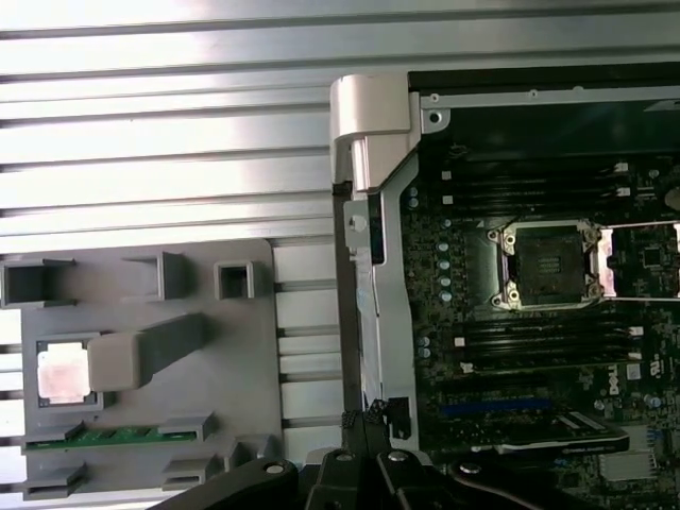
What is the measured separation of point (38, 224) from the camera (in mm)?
370

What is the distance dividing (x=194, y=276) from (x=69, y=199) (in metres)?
0.13

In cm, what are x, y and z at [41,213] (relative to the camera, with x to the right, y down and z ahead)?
(-26.4, -4.2, 37.0)

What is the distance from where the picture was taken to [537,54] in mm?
381

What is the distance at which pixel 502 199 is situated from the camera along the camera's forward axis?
356 millimetres

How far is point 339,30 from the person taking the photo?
37.7 centimetres

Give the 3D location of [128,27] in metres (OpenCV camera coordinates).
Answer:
(-0.190, -0.210, 0.375)

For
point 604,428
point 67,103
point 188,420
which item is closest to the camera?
point 604,428

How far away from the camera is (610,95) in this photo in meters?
0.21

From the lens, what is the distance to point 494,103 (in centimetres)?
20.7

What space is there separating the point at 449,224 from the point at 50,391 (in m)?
0.36

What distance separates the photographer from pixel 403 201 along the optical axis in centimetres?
35.4

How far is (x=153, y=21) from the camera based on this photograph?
375 millimetres

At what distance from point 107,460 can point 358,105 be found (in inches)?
14.04

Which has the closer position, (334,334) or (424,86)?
(424,86)

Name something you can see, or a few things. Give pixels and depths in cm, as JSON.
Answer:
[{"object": "cpu", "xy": [64, 372], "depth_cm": 34.4}, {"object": "green memory stick", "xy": [112, 436], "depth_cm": 34.3}, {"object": "case wall", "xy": [367, 213], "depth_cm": 21.9}]

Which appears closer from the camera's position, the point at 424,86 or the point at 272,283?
the point at 424,86

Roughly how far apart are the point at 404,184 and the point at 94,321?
0.30 meters
